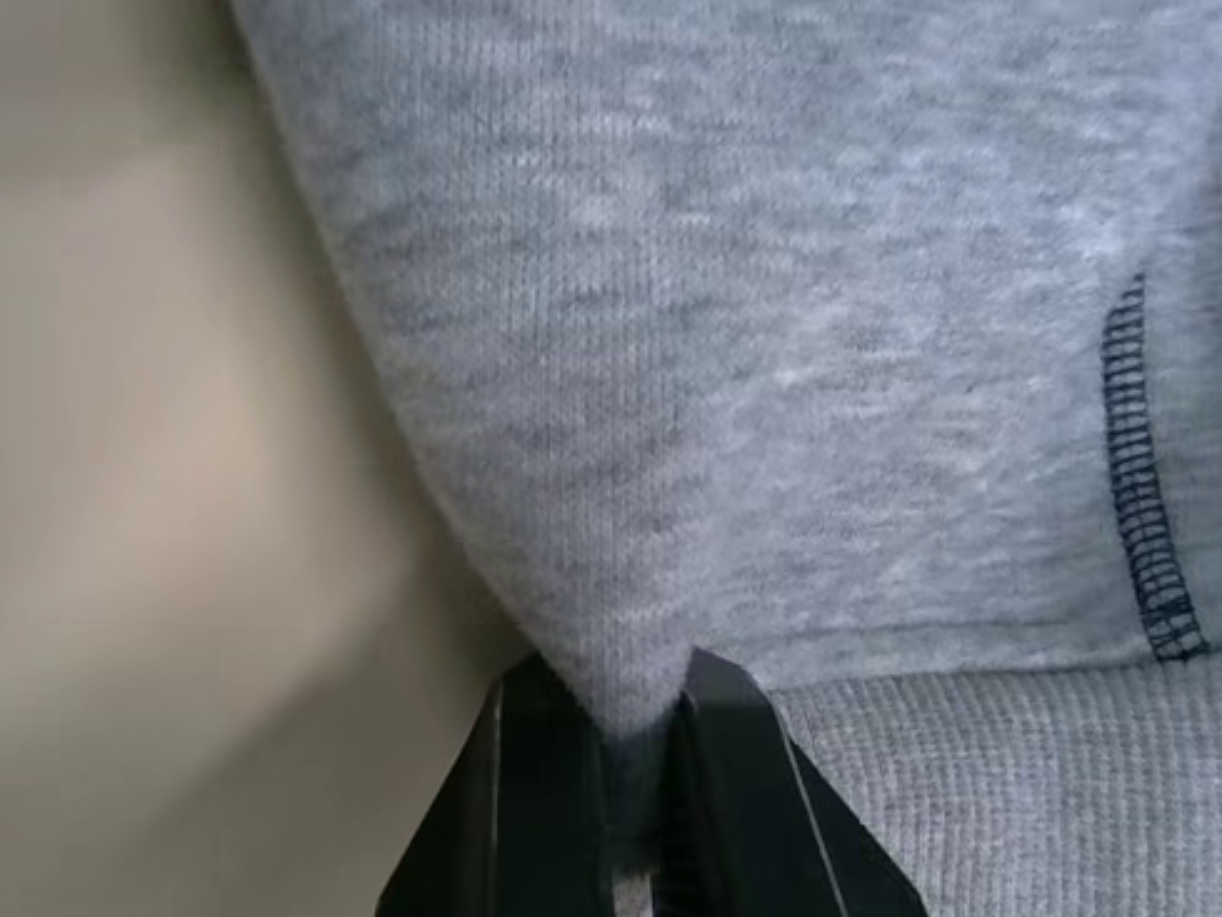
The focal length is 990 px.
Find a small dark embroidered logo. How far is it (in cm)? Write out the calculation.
Pixel: (1170, 620)
Edge pixels: (1114, 310), (1175, 657)
Size in the image = √((1175 - 1114)² + (657 - 310)²) = 352 px
Real size ≈ 3.9 cm
Depth = focal length · real size / size in the image = 990 · 3.9 / 352 = 11.0 cm
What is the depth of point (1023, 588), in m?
0.106
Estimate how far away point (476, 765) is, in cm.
6.6
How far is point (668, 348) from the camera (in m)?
0.069
